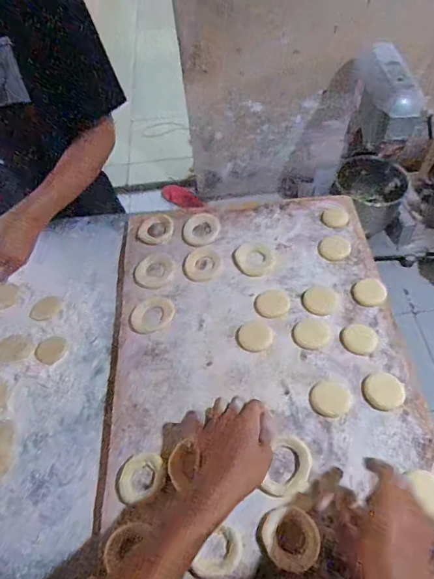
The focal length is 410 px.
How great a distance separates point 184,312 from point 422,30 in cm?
192.8

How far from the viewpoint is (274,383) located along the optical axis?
0.557 metres

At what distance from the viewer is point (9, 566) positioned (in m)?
0.482

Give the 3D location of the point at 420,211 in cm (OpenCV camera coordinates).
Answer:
(86.9, -33.2, 173.0)

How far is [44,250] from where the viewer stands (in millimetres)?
755

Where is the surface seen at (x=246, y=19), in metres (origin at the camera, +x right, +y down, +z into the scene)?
(0.116, -1.060, 1.590)

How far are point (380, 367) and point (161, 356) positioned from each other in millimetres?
314

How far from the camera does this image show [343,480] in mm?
483

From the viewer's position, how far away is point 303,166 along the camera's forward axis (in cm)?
197.4

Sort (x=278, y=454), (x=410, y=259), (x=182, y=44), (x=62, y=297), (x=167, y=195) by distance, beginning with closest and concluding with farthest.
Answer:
(x=278, y=454), (x=62, y=297), (x=182, y=44), (x=410, y=259), (x=167, y=195)

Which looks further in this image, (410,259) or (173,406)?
(410,259)

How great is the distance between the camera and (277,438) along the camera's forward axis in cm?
51.5

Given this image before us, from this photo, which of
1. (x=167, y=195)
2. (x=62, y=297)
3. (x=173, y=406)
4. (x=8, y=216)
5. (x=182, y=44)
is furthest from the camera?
(x=167, y=195)

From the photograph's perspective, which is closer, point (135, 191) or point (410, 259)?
point (410, 259)

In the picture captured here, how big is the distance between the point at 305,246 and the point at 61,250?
44.7 cm

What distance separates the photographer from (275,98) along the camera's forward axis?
70.16 inches

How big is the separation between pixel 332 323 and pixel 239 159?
150.4cm

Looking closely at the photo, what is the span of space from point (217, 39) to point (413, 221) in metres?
1.105

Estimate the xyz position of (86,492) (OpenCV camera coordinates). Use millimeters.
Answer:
(-168, 262, 523)

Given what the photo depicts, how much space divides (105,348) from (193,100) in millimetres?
1447

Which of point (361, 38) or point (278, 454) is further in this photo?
point (361, 38)

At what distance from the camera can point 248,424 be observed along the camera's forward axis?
1.499ft

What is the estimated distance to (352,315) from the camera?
2.018 feet
